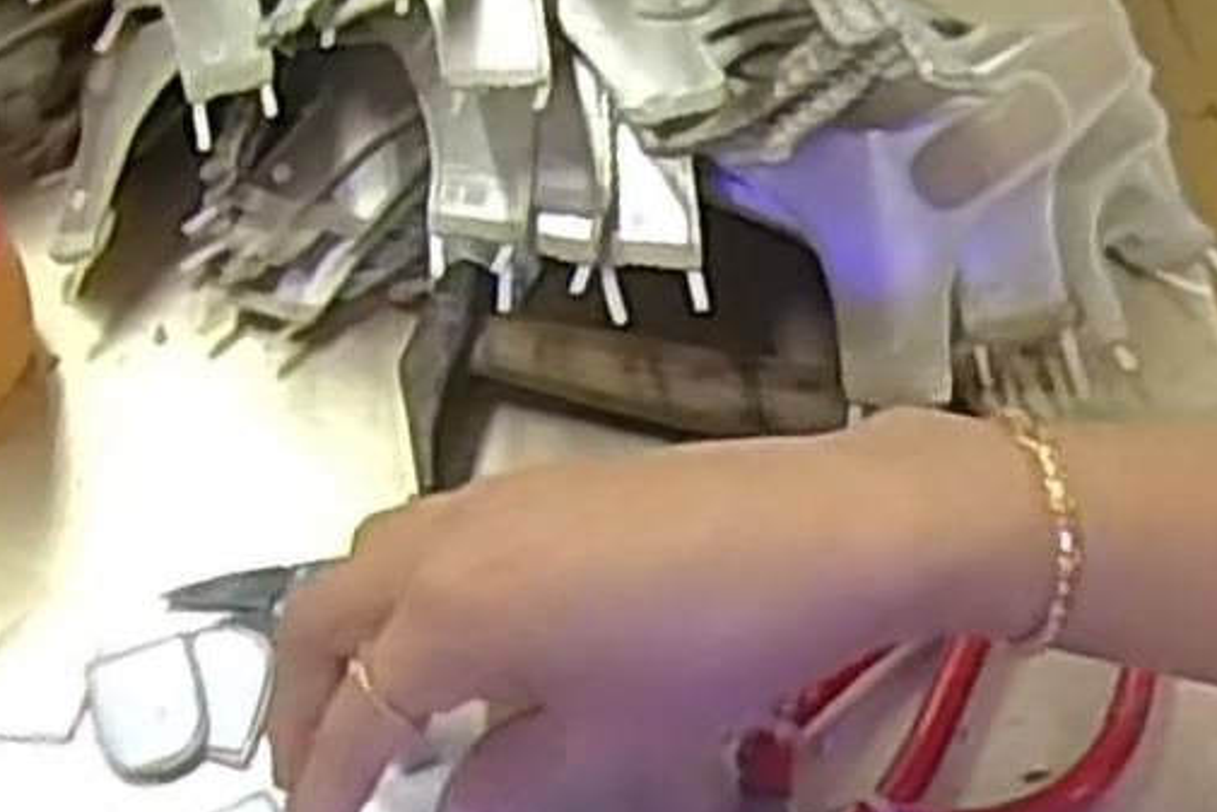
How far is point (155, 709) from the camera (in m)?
0.44
